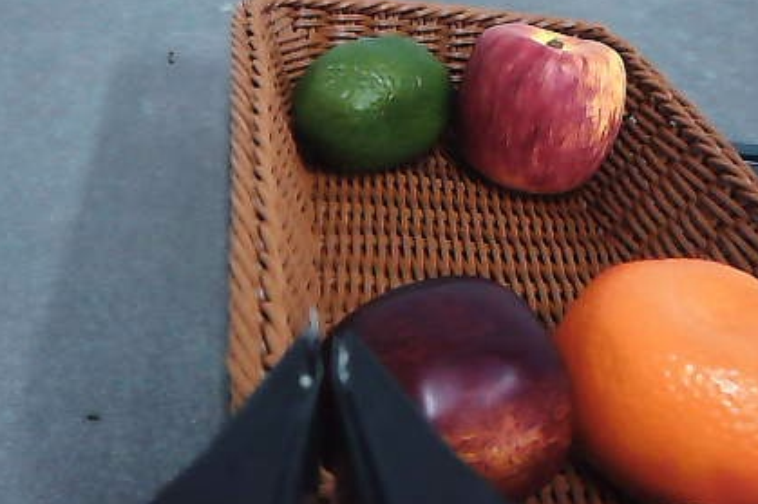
Using a depth slice that isolates whichever of the apple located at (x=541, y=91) and the orange located at (x=711, y=398) is nearer, would the slice exclude the orange located at (x=711, y=398)?
1. no
2. yes
Answer: 1.
Suppose each object is pasted where the other one was. Is the apple now to the left or right of the orange located at (x=711, y=398)?
1. right
2. left
Answer: 1.
If the lime is struck on the side facing toward the apple, which way does it get knocked from the camera's view, right or left?
1. right
2. left
Answer: 2.
If the picture were rotated 90 degrees clockwise, would the lime appear below or above the orange located at (x=711, y=398)?
1. below
2. above
Answer: 2.
If the two objects were actually the same size, which would look smaller in the image, the apple or the orange located at (x=711, y=398)?
1. the apple
2. the orange
Answer: 1.
